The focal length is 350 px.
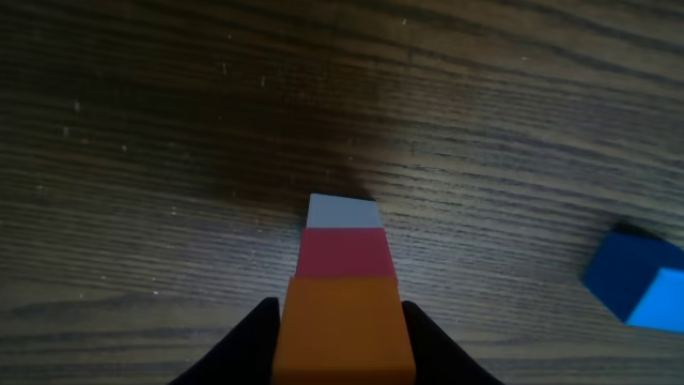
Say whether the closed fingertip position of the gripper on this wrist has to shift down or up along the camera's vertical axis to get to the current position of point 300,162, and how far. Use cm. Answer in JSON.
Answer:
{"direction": "up", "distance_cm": 4.7}

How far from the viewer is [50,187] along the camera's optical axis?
0.129m

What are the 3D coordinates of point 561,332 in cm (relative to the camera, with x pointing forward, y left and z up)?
(16.0, -10.6, -6.4)

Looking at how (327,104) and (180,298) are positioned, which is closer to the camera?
(327,104)

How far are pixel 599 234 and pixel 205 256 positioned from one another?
0.526 feet

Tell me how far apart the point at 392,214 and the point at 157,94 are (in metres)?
0.094

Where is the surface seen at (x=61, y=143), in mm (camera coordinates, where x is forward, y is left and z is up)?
(123, 98, 18)

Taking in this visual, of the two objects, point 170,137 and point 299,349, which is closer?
point 299,349

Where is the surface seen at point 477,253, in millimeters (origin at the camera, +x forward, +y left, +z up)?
(142, -59, -25)

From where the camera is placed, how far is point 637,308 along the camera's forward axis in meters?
0.121

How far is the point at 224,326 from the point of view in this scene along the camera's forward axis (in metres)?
0.156

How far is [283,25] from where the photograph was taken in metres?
0.109

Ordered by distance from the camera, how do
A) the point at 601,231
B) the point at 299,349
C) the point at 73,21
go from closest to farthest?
1. the point at 299,349
2. the point at 73,21
3. the point at 601,231

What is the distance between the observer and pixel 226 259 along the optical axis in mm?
142

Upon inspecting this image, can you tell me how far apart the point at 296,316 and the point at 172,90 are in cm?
8.8

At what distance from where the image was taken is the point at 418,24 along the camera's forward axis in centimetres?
10.9

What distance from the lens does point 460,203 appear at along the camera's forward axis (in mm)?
133

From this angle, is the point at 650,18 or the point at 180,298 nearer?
the point at 650,18

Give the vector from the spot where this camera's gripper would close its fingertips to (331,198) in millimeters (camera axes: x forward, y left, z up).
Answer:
(33, 1, 34)

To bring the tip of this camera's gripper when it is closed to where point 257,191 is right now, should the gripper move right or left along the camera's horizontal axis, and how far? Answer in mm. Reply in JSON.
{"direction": "left", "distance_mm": 29}

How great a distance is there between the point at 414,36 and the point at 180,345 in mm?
164

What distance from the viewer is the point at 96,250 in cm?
14.0

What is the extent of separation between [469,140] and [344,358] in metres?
0.091

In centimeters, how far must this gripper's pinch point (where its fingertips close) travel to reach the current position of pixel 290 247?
5.0

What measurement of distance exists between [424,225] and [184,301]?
0.354 feet

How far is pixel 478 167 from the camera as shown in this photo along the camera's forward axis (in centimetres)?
12.8

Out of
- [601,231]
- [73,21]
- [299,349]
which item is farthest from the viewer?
[601,231]
